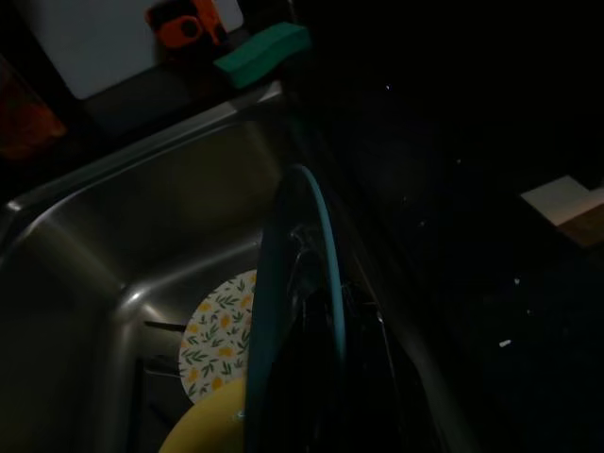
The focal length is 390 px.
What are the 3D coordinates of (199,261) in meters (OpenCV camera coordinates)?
(-0.158, 0.054, 0.582)

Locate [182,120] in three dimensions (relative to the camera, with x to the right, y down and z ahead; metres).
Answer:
(-0.157, -0.137, 0.495)

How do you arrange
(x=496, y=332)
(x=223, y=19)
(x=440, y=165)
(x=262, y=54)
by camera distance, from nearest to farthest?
(x=496, y=332) → (x=440, y=165) → (x=262, y=54) → (x=223, y=19)

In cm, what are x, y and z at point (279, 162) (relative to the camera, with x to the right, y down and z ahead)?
(-3.2, -8.4, 50.9)

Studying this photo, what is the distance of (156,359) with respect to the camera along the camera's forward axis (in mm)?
509

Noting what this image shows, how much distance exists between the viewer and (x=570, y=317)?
0.160 metres

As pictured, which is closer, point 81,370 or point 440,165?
point 440,165

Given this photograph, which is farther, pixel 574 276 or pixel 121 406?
pixel 121 406

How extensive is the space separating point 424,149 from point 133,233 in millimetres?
431

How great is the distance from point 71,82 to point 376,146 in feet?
1.987

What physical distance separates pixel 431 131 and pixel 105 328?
49.0 cm

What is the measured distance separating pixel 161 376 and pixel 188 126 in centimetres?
32.0

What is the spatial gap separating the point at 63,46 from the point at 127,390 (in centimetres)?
54.8

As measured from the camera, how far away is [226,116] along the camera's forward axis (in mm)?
485

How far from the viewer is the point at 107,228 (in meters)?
0.524

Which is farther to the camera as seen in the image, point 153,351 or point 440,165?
point 153,351

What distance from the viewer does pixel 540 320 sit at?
0.163m

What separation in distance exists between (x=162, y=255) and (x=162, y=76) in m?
0.284

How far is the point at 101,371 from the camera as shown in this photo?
0.491 meters

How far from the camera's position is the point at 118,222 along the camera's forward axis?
1.726 ft

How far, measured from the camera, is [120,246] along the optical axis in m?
0.544

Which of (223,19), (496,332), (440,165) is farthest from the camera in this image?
(223,19)

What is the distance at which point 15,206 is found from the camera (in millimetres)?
496
